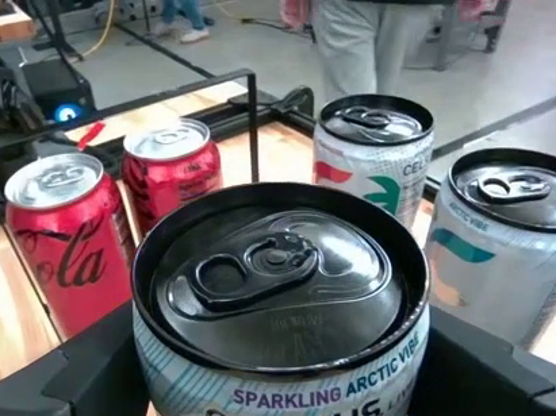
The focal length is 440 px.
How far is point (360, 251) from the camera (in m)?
0.085
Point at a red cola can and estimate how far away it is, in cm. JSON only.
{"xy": [66, 208], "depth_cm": 23.1}
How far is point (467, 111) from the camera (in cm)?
252.6
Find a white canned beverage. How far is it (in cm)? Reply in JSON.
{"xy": [375, 127], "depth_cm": 20.6}
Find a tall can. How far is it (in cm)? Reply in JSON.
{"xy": [283, 272], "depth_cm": 8.0}
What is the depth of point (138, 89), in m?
3.009
